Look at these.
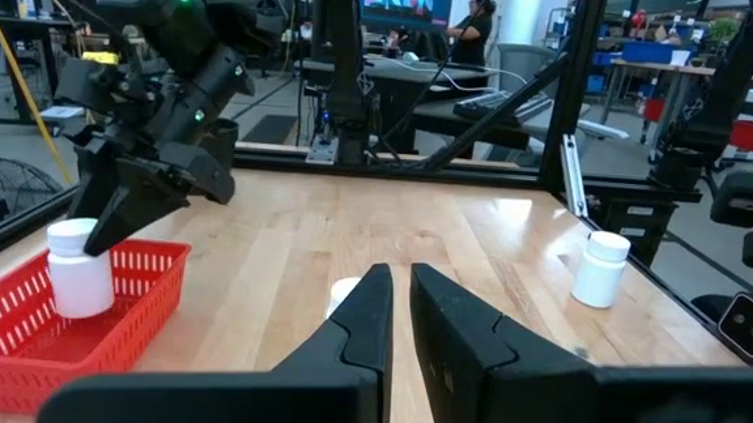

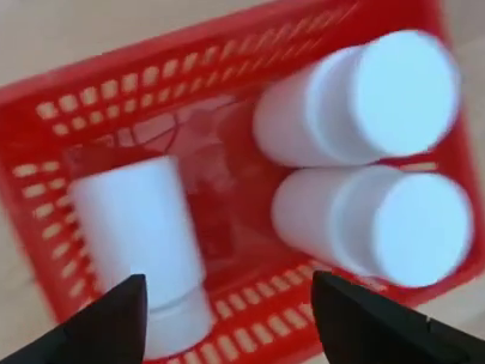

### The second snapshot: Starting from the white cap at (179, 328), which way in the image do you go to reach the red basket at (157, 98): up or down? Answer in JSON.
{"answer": "up"}

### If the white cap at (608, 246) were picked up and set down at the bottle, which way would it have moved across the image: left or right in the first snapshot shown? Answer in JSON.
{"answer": "left"}

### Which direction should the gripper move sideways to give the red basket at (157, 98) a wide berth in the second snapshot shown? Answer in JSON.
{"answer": "right"}

